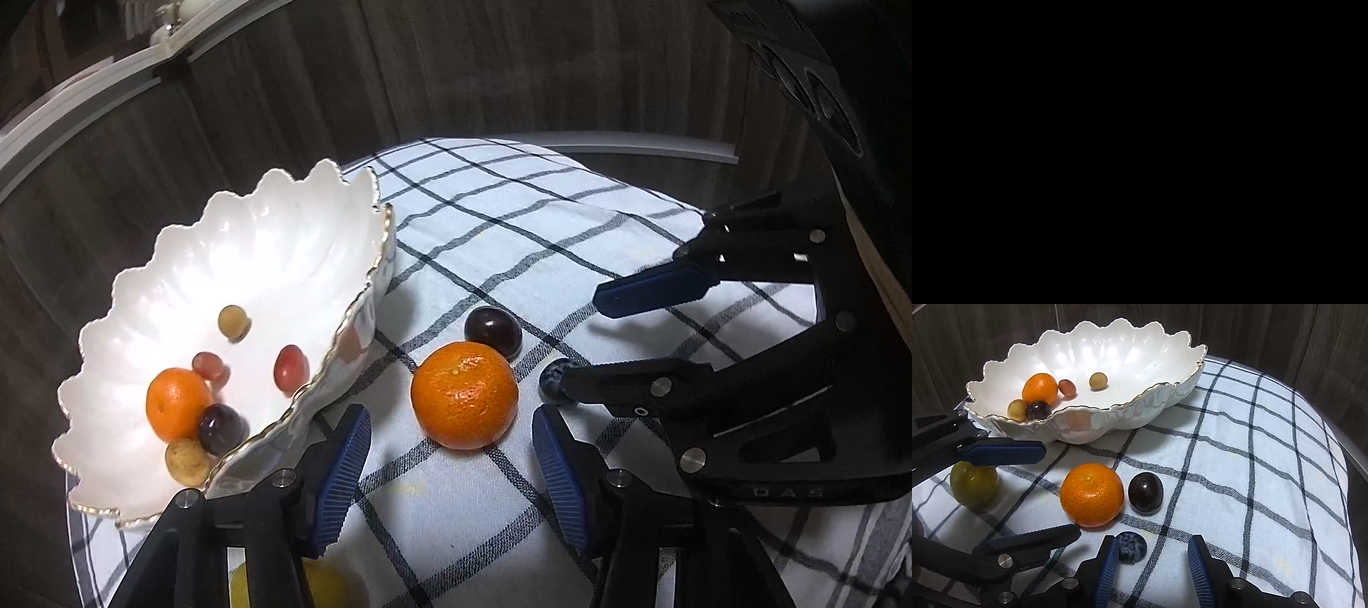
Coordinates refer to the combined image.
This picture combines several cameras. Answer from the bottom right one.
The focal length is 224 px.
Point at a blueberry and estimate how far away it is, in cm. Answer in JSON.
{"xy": [1130, 547], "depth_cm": 13.1}
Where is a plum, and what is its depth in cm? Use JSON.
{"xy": [1145, 492], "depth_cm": 15.0}
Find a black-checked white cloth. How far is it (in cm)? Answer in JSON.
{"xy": [1257, 485], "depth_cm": 17.4}
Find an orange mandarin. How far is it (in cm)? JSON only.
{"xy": [1091, 494], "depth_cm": 13.4}
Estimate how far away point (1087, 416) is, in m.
0.139
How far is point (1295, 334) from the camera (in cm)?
32.6
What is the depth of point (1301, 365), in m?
0.353
